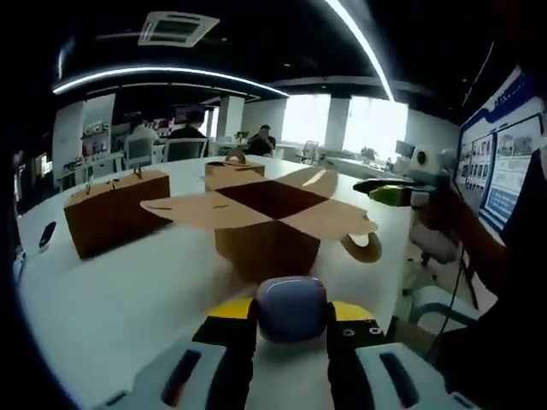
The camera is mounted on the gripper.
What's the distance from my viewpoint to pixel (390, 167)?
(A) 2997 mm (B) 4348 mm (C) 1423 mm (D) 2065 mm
(D)

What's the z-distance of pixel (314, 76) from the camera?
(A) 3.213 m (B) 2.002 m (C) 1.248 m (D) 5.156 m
(A)

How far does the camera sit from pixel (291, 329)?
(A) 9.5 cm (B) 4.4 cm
(A)

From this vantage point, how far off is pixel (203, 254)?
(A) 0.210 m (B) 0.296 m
(A)

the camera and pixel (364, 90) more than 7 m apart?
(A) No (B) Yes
(A)

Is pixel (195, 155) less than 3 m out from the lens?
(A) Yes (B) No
(A)

